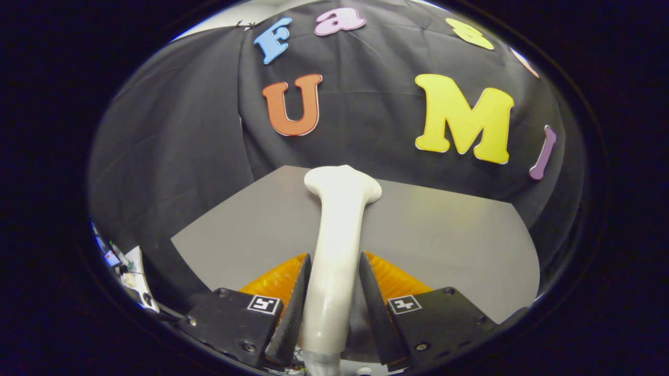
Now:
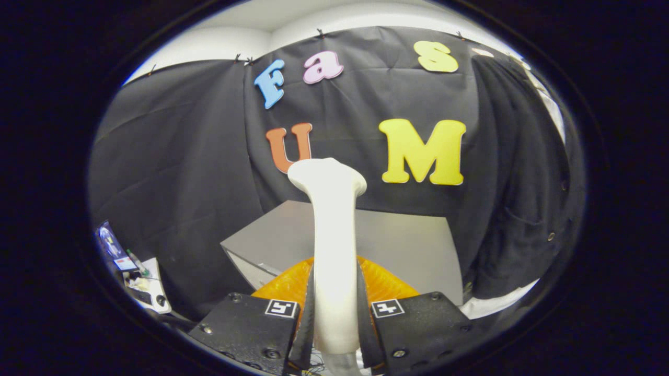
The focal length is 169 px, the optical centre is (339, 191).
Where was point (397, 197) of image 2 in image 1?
[432, 169]
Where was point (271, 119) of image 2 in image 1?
[270, 74]
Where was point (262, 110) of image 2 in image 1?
[260, 67]
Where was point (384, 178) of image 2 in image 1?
[418, 145]
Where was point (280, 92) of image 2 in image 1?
[283, 45]
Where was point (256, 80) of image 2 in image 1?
[256, 39]
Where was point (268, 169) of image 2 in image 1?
[263, 131]
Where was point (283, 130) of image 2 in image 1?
[284, 84]
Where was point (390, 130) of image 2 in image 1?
[429, 85]
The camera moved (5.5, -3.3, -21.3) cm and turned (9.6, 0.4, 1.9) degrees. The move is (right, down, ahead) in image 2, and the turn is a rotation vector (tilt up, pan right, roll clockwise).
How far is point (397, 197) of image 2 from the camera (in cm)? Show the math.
Same point in image 1: (432, 169)
Lens distortion: too large to triangulate
Depth ≈ 75.4 cm
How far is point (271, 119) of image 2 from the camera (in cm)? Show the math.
Same point in image 1: (270, 74)
Lens distortion: too large to triangulate
Depth ≈ 84.2 cm
